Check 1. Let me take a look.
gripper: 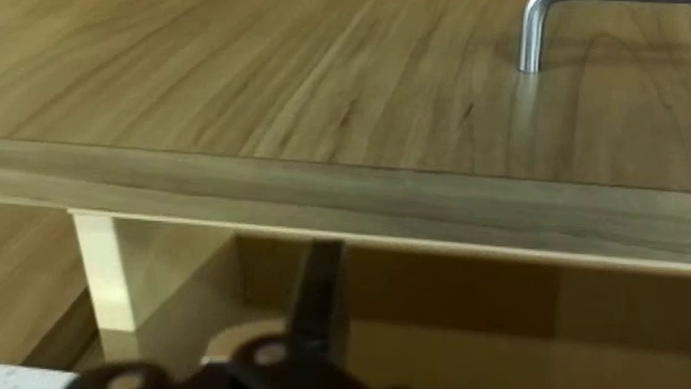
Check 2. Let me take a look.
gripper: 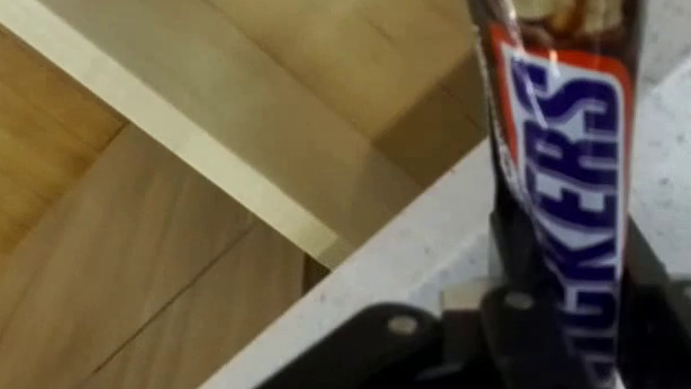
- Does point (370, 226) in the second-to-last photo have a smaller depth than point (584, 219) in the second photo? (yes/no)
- No
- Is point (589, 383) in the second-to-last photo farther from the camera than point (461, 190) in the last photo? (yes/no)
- Yes
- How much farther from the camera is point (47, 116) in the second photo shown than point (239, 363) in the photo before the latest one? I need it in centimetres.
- 108.5 cm
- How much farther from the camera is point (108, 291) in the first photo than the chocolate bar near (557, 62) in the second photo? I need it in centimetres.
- 15.3 cm
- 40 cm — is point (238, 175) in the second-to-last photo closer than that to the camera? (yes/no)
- Yes
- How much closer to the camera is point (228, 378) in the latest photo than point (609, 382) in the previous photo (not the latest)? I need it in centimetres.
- 7.7 cm
